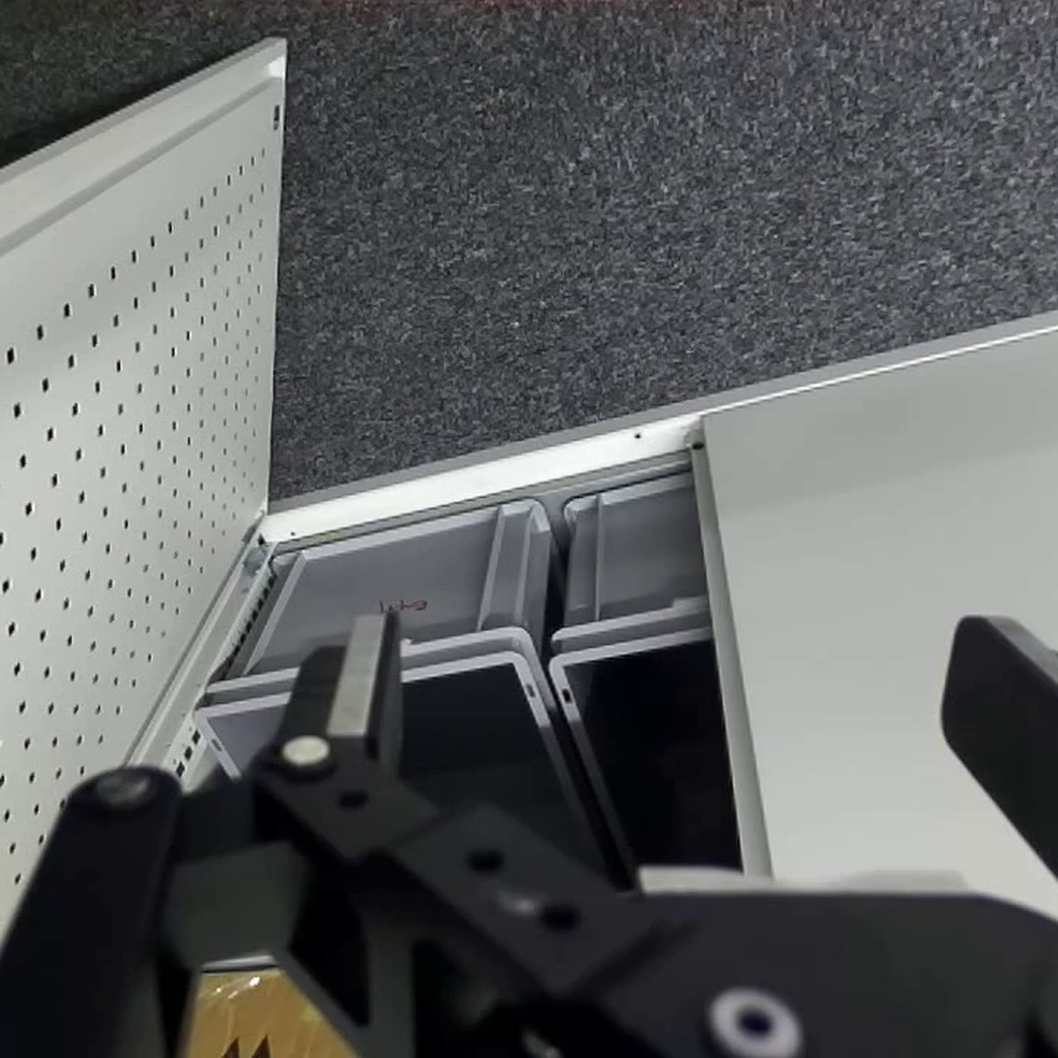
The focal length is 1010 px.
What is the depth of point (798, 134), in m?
1.100
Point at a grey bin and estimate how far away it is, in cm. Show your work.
Location: (457, 570)
Edge pixels: (272, 600), (551, 570)
Span in the image = √((551 − 272)² + (600 − 570)²) = 281 px
Physical span ≈ 36.9 cm
Distance from the camera = focal length × physical span / span in the image = 1010 × 36.9 / 281 = 132.6 cm
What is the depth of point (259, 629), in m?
1.272
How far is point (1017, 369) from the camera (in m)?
1.094
